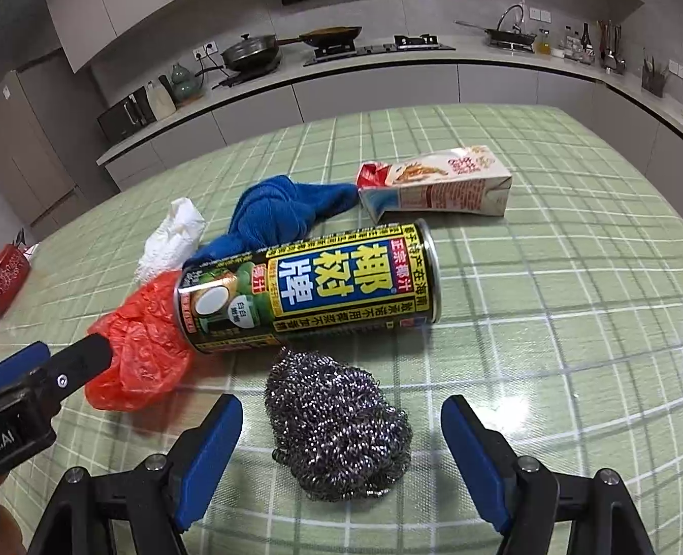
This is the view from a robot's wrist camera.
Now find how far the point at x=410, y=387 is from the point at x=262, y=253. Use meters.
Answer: 0.097 meters or so.
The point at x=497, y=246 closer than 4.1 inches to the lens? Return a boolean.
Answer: false
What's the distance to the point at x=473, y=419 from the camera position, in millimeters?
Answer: Around 90 millimeters.
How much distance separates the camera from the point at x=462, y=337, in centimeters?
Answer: Roughly 15.2 centimeters from the viewpoint.
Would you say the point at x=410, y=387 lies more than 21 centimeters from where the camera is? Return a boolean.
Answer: false
